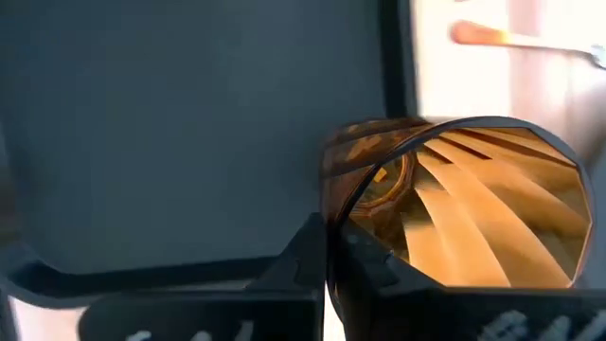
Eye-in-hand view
> In this picture, how far from the camera is the cup at (473, 213)?
13.0 cm
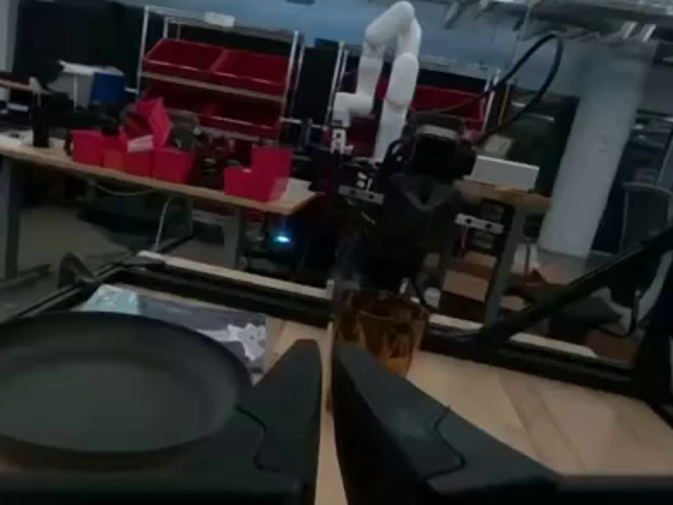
> In this picture, how far from the camera is the spot at (428, 377)?
67.1 cm
